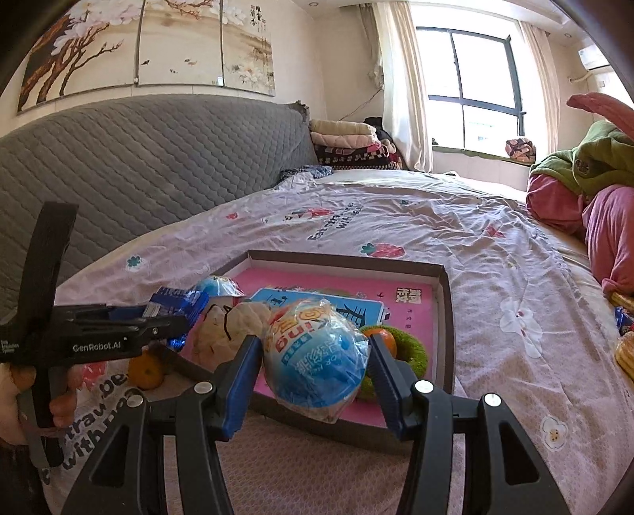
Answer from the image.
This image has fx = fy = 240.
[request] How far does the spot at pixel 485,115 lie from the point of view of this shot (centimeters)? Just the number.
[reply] 206.6
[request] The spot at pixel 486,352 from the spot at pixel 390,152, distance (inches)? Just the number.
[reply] 80.5
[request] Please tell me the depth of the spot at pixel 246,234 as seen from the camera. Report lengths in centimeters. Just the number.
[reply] 52.1
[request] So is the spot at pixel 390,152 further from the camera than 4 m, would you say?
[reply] No.
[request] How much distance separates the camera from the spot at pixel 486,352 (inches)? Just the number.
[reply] 7.2
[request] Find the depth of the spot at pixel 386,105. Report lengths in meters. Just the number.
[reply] 2.010
